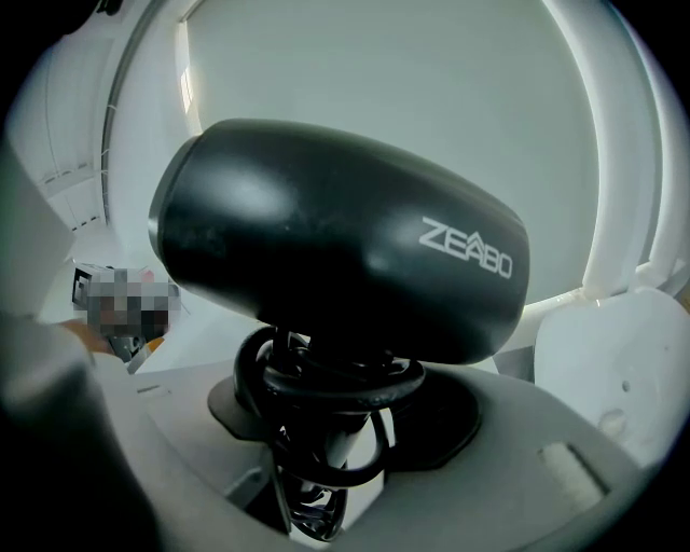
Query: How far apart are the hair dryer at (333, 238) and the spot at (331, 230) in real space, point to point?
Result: Roughly 0.3 centimetres.
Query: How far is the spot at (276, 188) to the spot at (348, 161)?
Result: Roughly 2.8 centimetres.
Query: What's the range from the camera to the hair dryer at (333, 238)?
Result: Roughly 5.4 centimetres.
